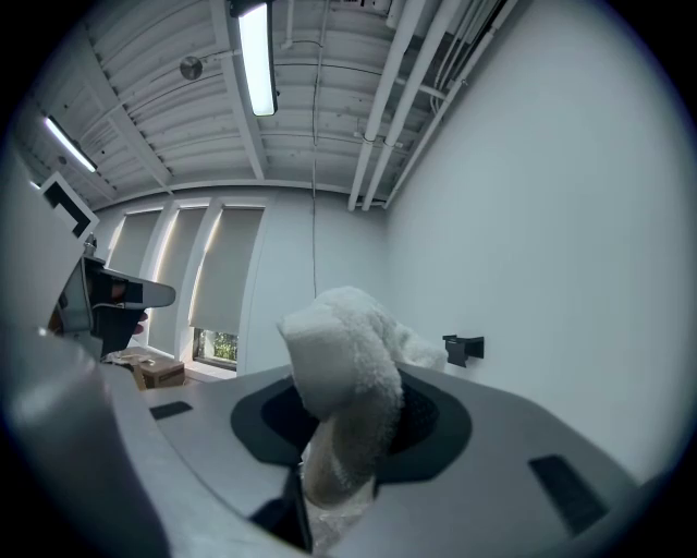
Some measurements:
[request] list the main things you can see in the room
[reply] white fuzzy item, gripper, cardboard box, windows with shades, ceiling lights, pipes
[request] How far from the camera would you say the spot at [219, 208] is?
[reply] 173.5 cm
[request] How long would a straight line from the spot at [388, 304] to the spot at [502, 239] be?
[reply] 124.8 cm
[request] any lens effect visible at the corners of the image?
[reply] yes, dark fisheye vignetting
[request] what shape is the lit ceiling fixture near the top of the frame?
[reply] long, narrow bar
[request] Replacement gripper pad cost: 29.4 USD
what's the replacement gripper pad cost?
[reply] 29.4 USD
